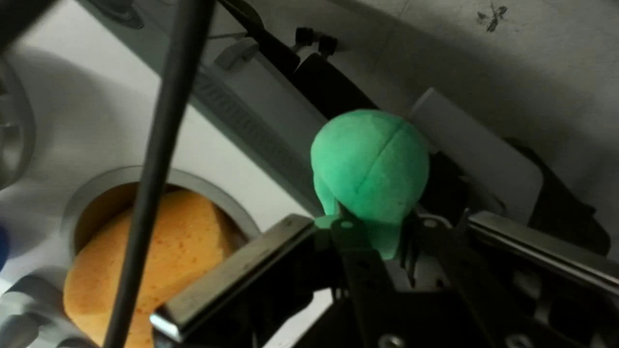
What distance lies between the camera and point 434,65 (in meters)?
1.072

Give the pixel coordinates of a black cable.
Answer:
(155, 144)

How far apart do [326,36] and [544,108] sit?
0.698 meters

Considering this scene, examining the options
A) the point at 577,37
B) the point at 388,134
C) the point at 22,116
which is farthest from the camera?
the point at 577,37

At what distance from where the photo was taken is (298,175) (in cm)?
28.8

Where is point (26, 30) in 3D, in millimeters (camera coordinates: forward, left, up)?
(219, 175, 89)

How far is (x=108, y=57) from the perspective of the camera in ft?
0.725

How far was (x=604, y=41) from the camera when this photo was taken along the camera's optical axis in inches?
38.86

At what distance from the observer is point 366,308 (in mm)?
82

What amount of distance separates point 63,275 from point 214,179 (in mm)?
164

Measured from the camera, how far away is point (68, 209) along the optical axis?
26.6 centimetres

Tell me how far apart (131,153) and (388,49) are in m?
0.969

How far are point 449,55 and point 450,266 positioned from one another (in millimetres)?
1094

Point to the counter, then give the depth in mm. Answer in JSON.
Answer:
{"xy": [232, 169], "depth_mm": 243}

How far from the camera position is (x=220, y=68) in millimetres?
341

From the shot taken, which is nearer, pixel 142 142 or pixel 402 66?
pixel 142 142

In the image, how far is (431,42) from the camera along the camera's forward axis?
1.046 metres

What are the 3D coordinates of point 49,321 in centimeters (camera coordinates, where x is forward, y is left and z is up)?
(28.8, 21.2, -11.9)

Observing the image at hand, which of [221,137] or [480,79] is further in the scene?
[480,79]
